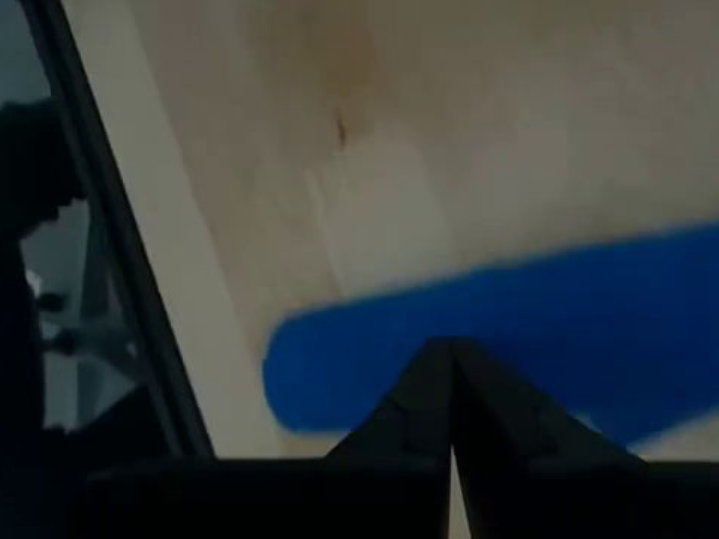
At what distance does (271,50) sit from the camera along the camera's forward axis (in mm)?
175

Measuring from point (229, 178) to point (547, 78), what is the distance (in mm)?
114

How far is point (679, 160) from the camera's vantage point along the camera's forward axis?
4.92 inches

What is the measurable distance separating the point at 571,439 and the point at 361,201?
0.379 feet

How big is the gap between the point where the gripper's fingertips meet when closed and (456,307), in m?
0.040

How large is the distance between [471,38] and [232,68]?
87mm

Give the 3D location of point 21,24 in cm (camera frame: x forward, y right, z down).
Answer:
(22.4, -14.5, -10.5)

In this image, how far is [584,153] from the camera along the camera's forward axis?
0.443ft

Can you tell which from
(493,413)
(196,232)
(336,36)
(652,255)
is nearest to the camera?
(493,413)

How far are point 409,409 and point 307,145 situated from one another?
0.121 metres

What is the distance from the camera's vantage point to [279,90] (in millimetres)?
174

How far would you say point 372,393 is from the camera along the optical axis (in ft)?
0.527

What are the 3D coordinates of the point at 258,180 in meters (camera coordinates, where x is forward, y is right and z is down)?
(0.179, -0.036, -0.032)

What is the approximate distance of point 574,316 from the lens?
5.09 inches

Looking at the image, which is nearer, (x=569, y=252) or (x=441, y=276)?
(x=569, y=252)

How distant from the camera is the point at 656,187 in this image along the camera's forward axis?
12.7 cm

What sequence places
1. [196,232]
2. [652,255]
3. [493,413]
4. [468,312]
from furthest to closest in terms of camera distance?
[196,232] > [468,312] > [652,255] > [493,413]

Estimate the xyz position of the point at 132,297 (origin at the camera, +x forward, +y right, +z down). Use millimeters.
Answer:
(204, -90, 11)

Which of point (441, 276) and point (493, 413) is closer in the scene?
point (493, 413)

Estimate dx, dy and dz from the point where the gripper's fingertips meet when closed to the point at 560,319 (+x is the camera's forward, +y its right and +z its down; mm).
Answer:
(23, 35, -5)

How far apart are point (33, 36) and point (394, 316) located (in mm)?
199

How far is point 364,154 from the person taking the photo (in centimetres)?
16.2

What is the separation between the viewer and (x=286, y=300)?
175 millimetres

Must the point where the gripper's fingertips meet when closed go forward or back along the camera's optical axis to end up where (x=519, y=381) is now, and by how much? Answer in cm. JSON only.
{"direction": "back", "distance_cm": 2.9}

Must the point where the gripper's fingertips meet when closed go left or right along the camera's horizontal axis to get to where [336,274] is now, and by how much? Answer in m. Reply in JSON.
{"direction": "left", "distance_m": 0.028}
